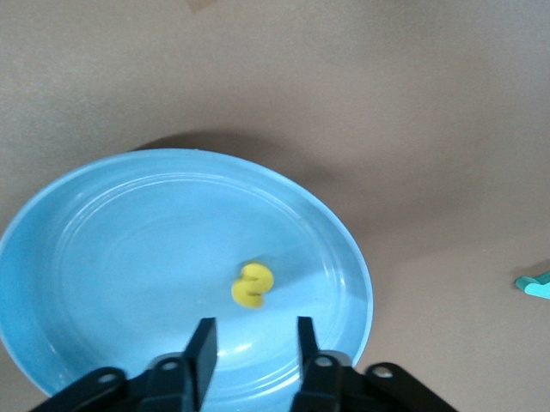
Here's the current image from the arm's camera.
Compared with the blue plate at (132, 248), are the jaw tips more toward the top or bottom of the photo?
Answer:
bottom
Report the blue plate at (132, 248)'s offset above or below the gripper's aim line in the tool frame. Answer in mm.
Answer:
40 up
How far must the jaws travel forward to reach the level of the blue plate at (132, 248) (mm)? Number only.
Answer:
19
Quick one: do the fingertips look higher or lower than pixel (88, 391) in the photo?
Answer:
higher
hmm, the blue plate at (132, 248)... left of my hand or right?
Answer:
left
